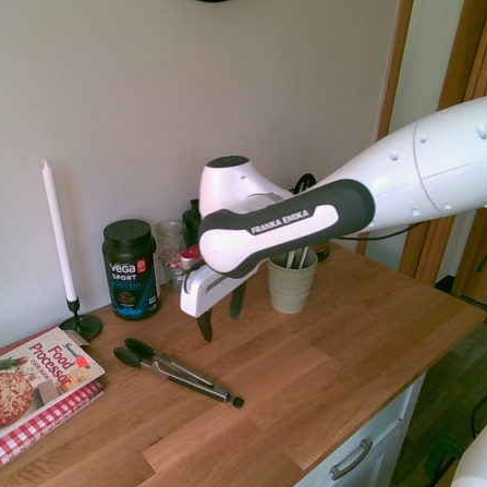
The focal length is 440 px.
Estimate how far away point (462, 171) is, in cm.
41.1
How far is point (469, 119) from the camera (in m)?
0.404
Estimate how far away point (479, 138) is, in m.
0.395
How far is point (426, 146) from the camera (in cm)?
42.6
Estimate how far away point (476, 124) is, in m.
0.398
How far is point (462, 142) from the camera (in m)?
0.404
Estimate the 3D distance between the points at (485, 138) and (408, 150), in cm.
6.7
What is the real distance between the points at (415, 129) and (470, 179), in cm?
7.3
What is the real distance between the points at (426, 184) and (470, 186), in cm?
3.8
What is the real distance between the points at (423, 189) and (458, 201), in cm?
3.6
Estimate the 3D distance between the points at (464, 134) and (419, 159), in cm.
4.3
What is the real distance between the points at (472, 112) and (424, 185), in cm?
7.6
